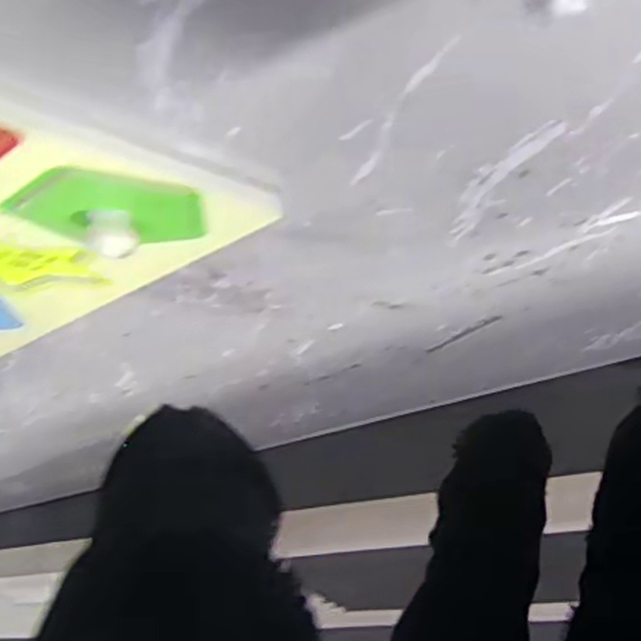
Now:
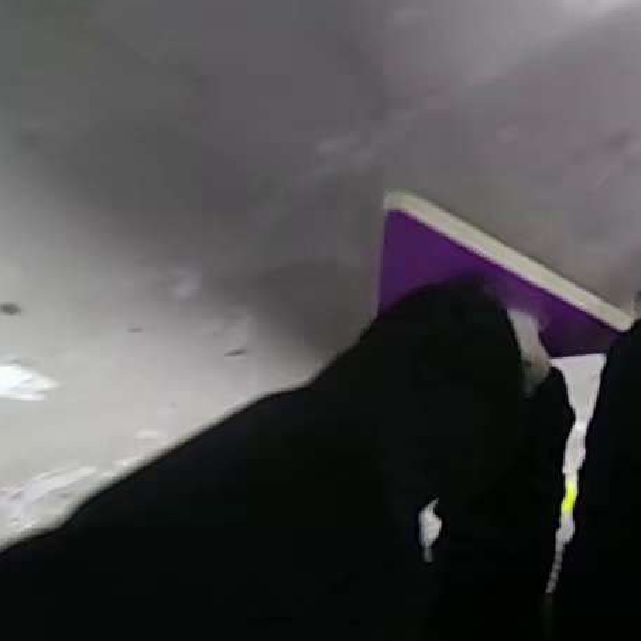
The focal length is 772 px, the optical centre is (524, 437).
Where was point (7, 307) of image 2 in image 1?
out of view
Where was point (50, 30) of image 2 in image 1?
out of view
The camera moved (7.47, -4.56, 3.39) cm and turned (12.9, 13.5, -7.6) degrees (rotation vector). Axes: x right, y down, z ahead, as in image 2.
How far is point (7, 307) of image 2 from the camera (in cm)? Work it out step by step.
In image 1: out of view, so can't triangulate
Depth ≈ 11.5 cm
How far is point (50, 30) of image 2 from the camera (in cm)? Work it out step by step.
In image 1: out of view, so can't triangulate
Depth ≈ 7.0 cm
